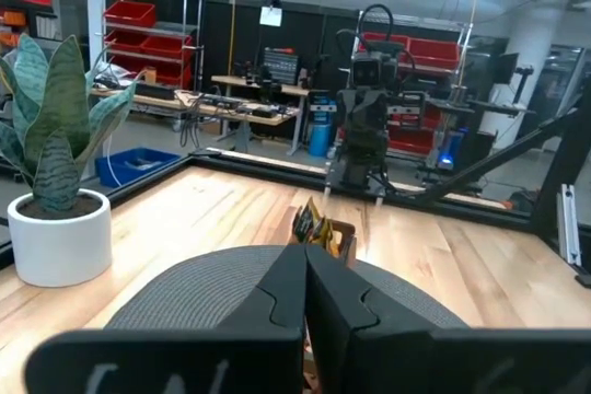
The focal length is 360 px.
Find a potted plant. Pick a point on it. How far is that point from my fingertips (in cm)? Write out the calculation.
Where the fingertips would meet: at (305, 262), depth ≈ 11.0 cm
Potted plant: at (61, 213), depth ≈ 36.2 cm
Forward = object depth - fingertip depth = 36.2 - 11.0 = 25.2 cm
Right of the fingertips ≈ -22.6 cm
Down from the fingertips ≈ -0.5 cm
Total distance = √(forward² + right² + down²) = √(25.2² + (-22.6)² + (-0.5)²) = 33.9 cm
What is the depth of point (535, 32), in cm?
398.1
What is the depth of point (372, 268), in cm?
47.5
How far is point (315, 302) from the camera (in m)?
0.083
